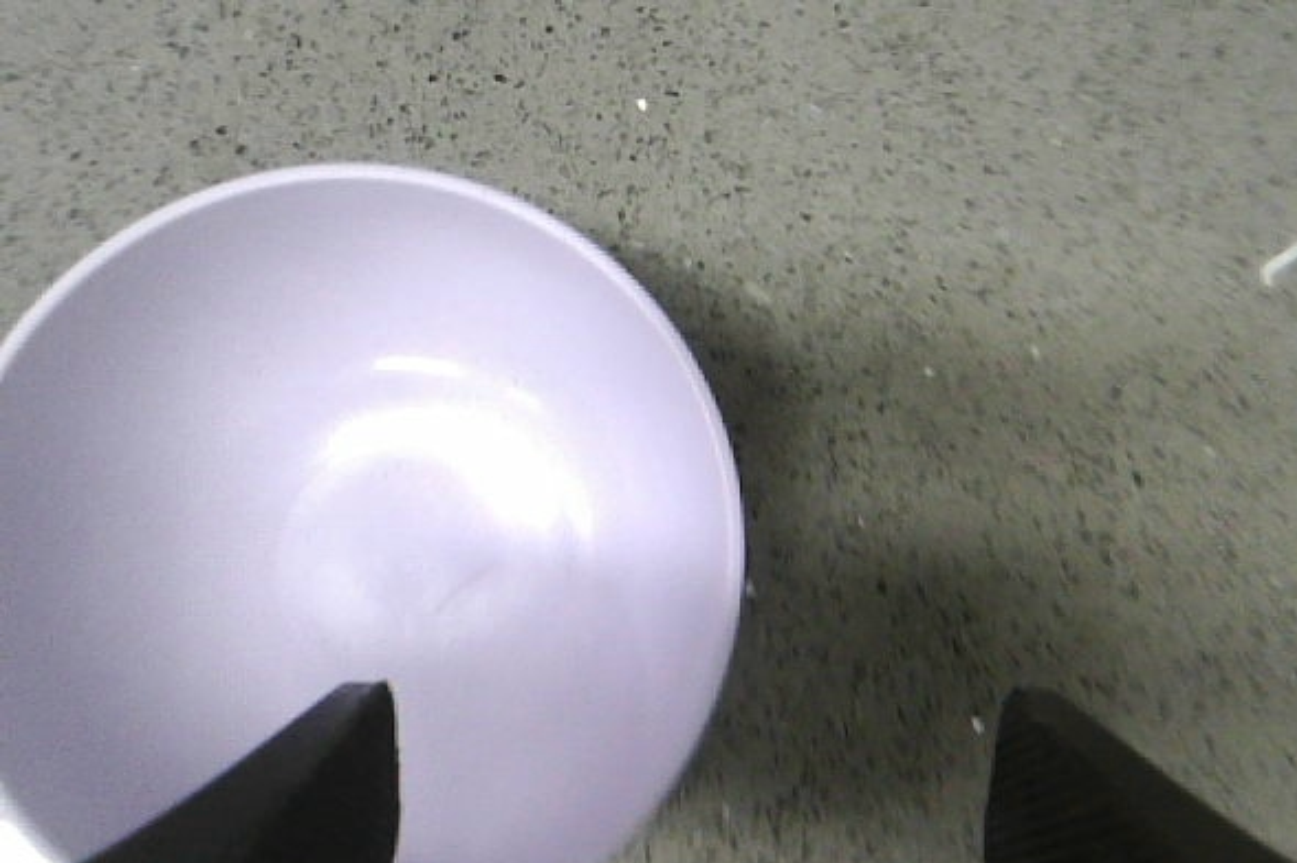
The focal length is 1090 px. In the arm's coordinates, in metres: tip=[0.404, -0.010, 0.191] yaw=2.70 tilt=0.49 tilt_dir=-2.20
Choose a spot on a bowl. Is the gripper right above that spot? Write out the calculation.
Bowl: at (349, 423)
Going straight down, the gripper lands at: (648, 704)
Offset right in the picture ≈ -0.062 m
Offset up in the picture ≈ 0.055 m
Picture right, in the arm's axes = (cos(yaw), sin(yaw)) = (cos(2.70), sin(2.70)) = (-0.904, 0.427)
Picture up, in the arm's axes = (-sin(yaw), cos(yaw)) = (-0.427, -0.904)
Move = offset right × picture right + offset up × picture up = -0.062 × (-0.904, 0.427) + 0.055 × (-0.427, -0.904) = (0.033, -0.076) m
New position = tip + move = (0.404, -0.010) + (0.033, -0.076) = (0.437, -0.086) m
Distance to move = √(0.033² + (-0.076)²) = 0.083 m
Lined up (within 0.02 m)? 0.083 ≥ 0.02, so no
